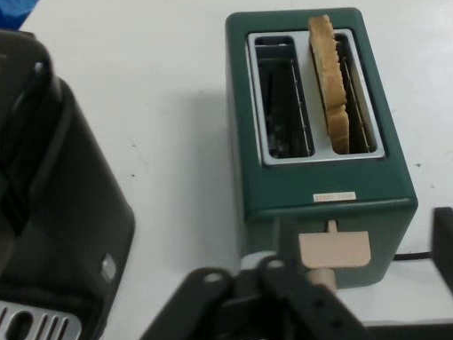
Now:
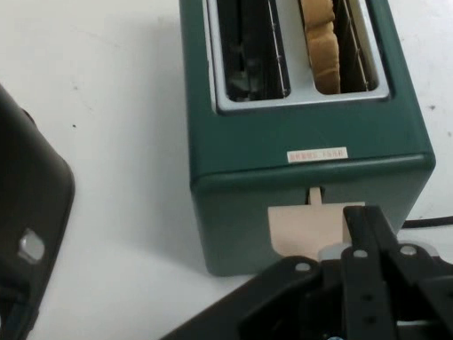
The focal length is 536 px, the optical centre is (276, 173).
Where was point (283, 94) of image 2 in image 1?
[308, 153]
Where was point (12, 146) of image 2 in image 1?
[104, 189]
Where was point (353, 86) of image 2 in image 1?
[359, 149]
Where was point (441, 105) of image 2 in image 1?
[426, 163]
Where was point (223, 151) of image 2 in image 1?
[268, 193]
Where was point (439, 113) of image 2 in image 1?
[424, 169]
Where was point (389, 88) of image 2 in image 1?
[384, 150]
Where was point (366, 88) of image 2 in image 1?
[368, 150]
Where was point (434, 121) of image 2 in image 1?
[420, 176]
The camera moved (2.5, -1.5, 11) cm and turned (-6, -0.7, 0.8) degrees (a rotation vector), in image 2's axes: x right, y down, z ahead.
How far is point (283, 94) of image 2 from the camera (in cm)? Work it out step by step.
Same point in image 1: (308, 153)
Lens distortion: small
Corrected for the turn = (308, 153) rotated by (6, 0.7, -0.8) degrees = (314, 96)
Shift in x = 314 - 283 = 31 px
Pixels from centre = 314 - 276 = 38 px
Depth = (focal length * move right - pixels from centre * move ahead) / shift = (536 * 2.5 - 38 * 11) / 31 = (1340 - 418) / 31 = 922 / 31 = 29.7 cm
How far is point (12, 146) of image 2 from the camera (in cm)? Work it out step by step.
Same point in image 1: (104, 189)
Lens distortion: small
Corrected for the turn = (104, 189) rotated by (6, 0.7, -0.8) degrees = (111, 135)
Shift in x = 111 - 12 = 99 px
Pixels from centre = 111 - 276 = -165 px
Depth = (focal length * move right - pixels from centre * move ahead) / shift = (536 * 2.5 - (-165) * 11) / 99 = (1340 - (-1815)) / 99 = 3155 / 99 = 31.9 cm
